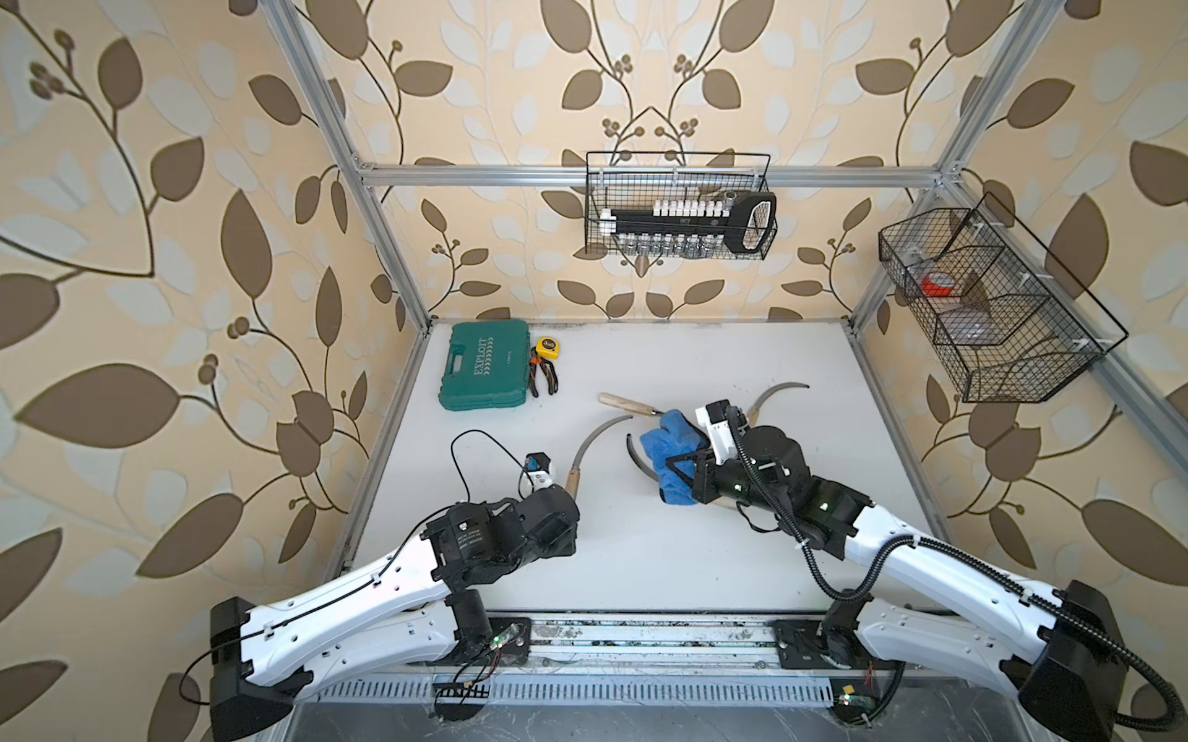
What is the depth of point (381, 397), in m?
1.078
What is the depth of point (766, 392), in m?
1.086
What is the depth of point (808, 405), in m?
1.064
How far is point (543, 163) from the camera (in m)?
0.932
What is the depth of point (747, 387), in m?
1.093
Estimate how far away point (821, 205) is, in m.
0.975
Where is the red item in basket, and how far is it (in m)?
(929, 288), 0.829 m
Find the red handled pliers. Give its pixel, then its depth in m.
(535, 360), 1.134 m
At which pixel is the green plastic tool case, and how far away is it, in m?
(487, 363), 1.075 m
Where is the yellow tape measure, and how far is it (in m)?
(547, 347), 1.147 m
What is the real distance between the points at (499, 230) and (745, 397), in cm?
69.7
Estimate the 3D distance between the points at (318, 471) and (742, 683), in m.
0.824
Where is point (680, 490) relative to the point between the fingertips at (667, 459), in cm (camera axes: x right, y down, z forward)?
1.7, 4.5, -2.7
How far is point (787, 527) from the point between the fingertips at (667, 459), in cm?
23.8
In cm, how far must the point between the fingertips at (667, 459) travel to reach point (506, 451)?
26.5
